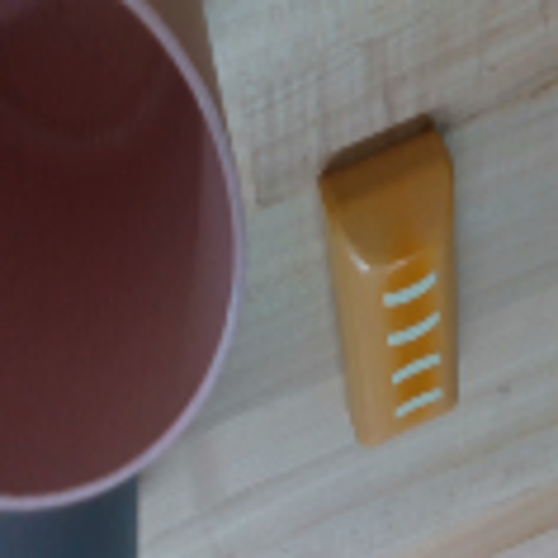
Depth estimate for the pink cup at (92, 238), please.
[A] 0.082 meters [B] 0.145 meters
[B]
Order the point at (87, 357) and the orange block at (404, 286) by distance to the camera: which is closest?
[A] the orange block at (404, 286) [B] the point at (87, 357)
[B]
Check which of the point at (423, 172) and the point at (158, 115) is farther from the camera.
[A] the point at (423, 172) [B] the point at (158, 115)
[A]
If I'm looking through this camera, how far away is the point at (262, 87)?
[A] 0.417 meters [B] 0.191 meters [C] 0.913 meters
[B]
What is the depth value of the point at (338, 63)?
[A] 0.607 meters [B] 0.343 meters [C] 0.193 meters [D] 0.109 meters
[C]
How far from the camera would you say the point at (413, 508) is?
[A] 0.221 meters [B] 0.112 meters [C] 0.311 meters [D] 0.158 meters
[C]
Give the depth of the point at (494, 522) relative to the camera.
[A] 0.332 meters [B] 0.092 meters [C] 0.217 meters [D] 0.141 meters
[A]
